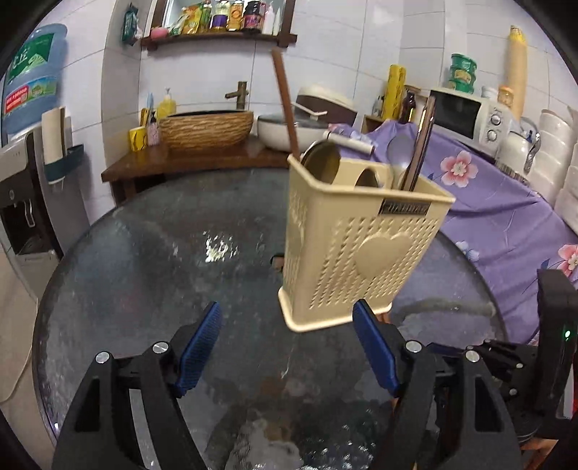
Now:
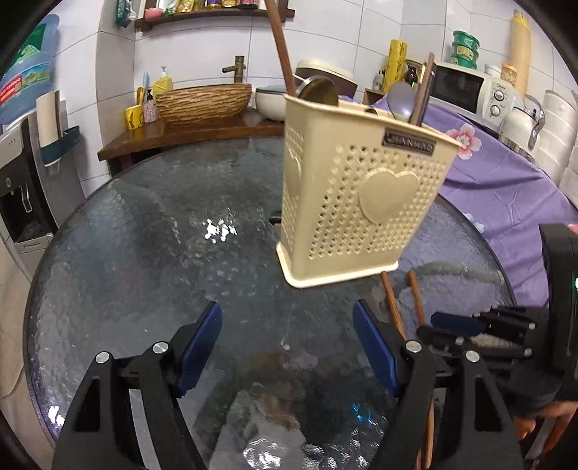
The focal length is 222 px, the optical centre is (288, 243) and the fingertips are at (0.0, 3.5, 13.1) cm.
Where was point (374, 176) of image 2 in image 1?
[369, 241]
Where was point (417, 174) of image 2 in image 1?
[410, 234]
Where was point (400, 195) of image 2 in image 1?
[394, 253]
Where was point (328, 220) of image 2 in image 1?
[327, 279]
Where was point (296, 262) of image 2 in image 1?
[297, 311]
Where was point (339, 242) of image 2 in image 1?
[336, 294]
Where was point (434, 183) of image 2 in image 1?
[426, 237]
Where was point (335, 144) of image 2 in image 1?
[335, 219]
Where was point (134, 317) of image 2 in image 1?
[138, 338]
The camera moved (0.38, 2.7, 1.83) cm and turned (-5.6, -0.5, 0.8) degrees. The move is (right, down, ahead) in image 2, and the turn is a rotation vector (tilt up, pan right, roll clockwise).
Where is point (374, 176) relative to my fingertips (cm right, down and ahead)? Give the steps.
Match in image 1: (369, 241)
Lens distortion: too large to triangulate
Depth ≈ 13.5 cm
Right of the camera ≈ 5.7 cm
Down from the camera ≈ -4.4 cm
From the fingertips = (right, down, depth) - fingertips = (5.7, -4.4, 13.5) - (0.0, 3.5, 13.1) = (5.7, -7.9, 0.4) cm
Between the fingers? no
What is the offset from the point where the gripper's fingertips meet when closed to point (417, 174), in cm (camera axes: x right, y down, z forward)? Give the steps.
Match in image 1: (410, 234)
Lens distortion: too large to triangulate
Depth ≈ 14.3 cm
Right of the camera ≈ 9.8 cm
Down from the camera ≈ -5.3 cm
From the fingertips = (right, down, depth) - fingertips = (9.8, -5.3, 14.3) - (0.0, 3.5, 13.1) = (9.8, -8.8, 1.2) cm
Between the fingers? no
